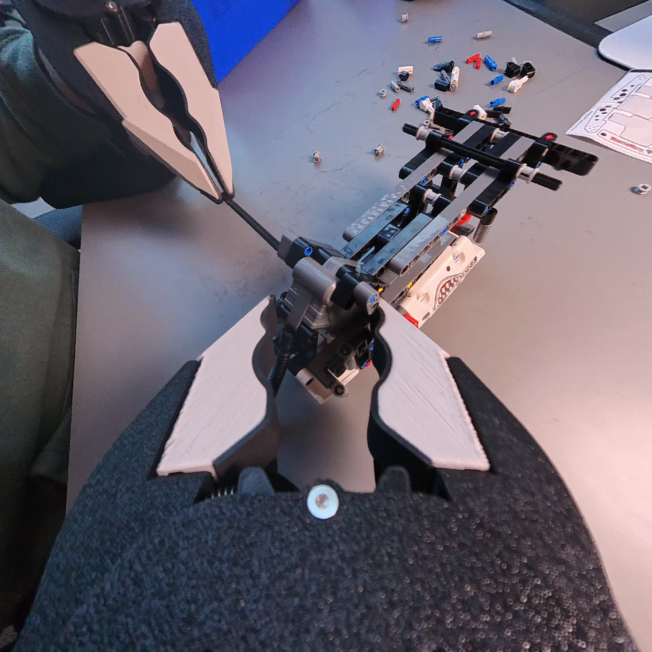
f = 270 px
whats closer to the camera the spot at <263, 130> or the spot at <150, 326> the spot at <150, 326>
I want to know how far the spot at <419, 542> is from the spot at <150, 326>. 9.9 in
The spot at <107, 635>: more than 0.77 in from the lens or not? Yes or no? yes
Give me the depth of the spot at <75, 329>. 9.8 in
How much distance separates the camera from the spot at <11, 563>? 6.9 in
How far does the spot at <567, 349> lie from the point of view of this shot? 6.8 in
Estimate how far from the lens the spot at <419, 542> is. 1.8 in
